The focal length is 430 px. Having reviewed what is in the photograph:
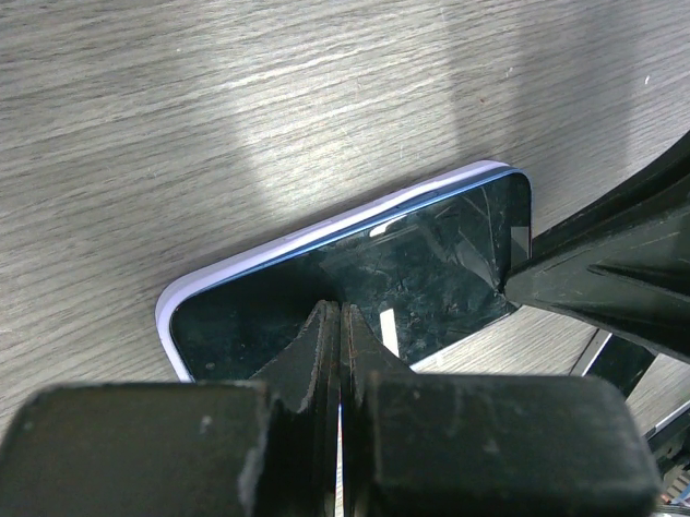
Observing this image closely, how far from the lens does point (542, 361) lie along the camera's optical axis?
248mm

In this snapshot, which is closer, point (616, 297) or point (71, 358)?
point (71, 358)

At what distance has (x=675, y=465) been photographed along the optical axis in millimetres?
375

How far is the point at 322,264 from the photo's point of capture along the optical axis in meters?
0.15

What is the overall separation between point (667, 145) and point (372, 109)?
0.19 m

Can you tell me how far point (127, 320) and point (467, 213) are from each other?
129mm

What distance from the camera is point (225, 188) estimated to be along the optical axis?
0.449ft

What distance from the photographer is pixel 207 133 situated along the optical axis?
0.13 m

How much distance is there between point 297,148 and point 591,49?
0.471 ft

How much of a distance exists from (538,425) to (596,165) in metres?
0.22

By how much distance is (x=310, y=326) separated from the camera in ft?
0.38

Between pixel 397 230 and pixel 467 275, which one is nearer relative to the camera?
pixel 397 230

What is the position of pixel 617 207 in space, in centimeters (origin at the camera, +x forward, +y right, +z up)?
(16.4, 10.6, 2.0)

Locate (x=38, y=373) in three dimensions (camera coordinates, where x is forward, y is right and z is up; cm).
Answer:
(13.0, -9.4, -3.5)

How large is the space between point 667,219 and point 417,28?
10.4cm

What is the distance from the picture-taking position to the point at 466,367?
8.63 inches

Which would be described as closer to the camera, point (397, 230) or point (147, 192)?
point (147, 192)

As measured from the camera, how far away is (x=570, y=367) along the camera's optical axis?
0.26 m

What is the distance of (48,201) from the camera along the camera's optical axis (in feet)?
0.38

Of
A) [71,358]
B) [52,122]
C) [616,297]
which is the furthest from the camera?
[616,297]

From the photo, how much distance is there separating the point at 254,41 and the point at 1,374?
0.12 metres

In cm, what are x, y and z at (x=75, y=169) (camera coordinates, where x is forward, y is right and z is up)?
(11.7, -7.4, 2.4)

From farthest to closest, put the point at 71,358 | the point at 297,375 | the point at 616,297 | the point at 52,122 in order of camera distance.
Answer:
the point at 616,297 > the point at 71,358 > the point at 52,122 > the point at 297,375
